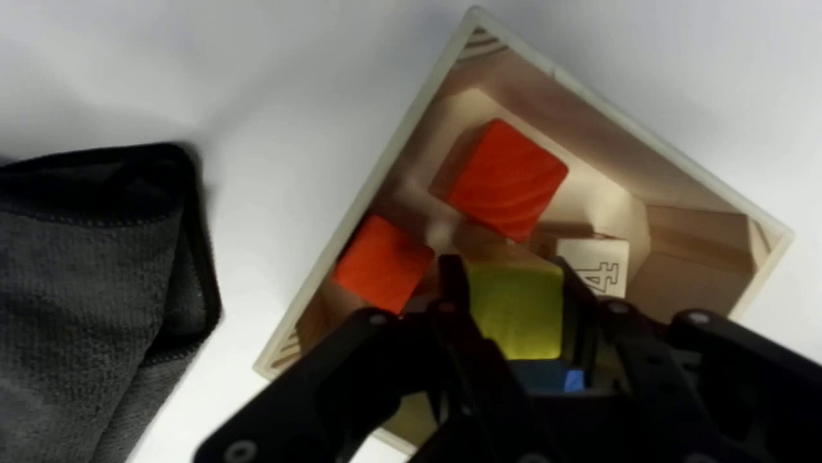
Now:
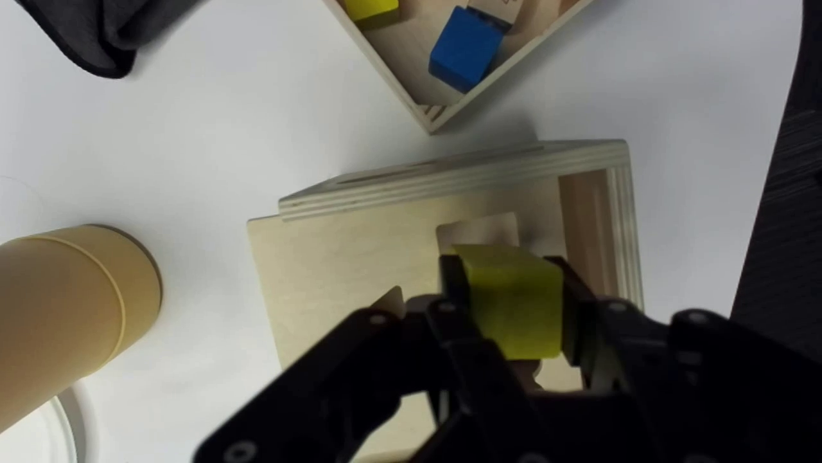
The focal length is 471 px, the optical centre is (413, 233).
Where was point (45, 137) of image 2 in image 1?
out of view
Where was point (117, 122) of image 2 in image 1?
out of view
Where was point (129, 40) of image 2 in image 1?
out of view
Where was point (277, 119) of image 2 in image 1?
out of view
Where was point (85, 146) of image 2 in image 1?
out of view
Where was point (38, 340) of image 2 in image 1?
out of view
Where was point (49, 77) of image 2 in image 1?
out of view
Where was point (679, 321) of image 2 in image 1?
on the gripper
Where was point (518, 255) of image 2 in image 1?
moved
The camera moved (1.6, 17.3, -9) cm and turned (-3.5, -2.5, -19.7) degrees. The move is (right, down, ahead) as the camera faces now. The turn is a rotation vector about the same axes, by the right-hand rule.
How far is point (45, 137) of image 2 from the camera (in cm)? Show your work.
In image 1: out of view, so can't triangulate
Depth by eye ≈ 32.1 cm
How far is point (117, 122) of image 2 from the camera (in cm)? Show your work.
In image 1: out of view, so can't triangulate
Depth by eye ≈ 31.9 cm
